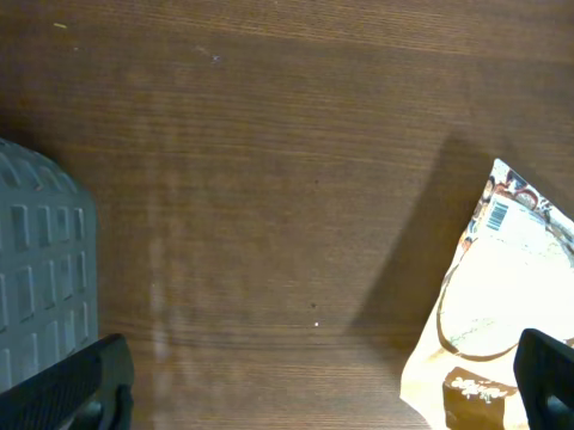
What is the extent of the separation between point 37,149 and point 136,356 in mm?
189

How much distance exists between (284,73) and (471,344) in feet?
0.904

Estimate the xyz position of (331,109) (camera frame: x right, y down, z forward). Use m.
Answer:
(0.039, -0.091, 0.332)

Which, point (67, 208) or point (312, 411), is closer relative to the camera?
point (67, 208)

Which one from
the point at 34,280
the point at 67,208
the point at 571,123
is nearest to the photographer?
the point at 34,280

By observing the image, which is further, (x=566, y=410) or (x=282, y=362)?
(x=282, y=362)

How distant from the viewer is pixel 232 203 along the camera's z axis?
33.5 centimetres

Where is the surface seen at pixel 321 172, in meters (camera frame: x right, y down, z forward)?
(0.030, -0.037, 0.333)

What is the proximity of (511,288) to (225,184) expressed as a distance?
0.253 metres

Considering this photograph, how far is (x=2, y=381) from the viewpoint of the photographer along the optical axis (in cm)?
20.8

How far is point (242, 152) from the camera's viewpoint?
13.18 inches

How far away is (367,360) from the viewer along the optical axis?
33.5cm

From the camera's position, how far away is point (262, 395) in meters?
0.337

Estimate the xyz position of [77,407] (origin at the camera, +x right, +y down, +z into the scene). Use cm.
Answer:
(-4.0, 3.7, 7.9)

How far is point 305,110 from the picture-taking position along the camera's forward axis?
0.333m

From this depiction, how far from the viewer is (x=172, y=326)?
33.8cm

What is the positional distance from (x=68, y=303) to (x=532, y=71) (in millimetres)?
420

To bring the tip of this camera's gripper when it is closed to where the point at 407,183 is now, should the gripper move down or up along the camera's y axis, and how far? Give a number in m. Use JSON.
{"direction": "up", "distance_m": 0.062}

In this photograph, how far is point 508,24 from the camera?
0.327 m

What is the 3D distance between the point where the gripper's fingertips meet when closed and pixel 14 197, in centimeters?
21.1

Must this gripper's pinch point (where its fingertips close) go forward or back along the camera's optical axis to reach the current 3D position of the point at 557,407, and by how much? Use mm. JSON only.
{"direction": "back", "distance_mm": 20}

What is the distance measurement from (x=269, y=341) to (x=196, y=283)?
7.9 centimetres

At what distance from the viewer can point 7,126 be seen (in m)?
0.339

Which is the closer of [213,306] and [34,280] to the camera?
[34,280]

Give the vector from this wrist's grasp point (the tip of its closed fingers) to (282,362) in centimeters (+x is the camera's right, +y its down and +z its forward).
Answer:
(-1.2, 9.4, 24.2)

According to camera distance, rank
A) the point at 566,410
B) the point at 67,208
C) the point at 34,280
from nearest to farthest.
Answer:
the point at 566,410 < the point at 34,280 < the point at 67,208

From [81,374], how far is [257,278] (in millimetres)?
257
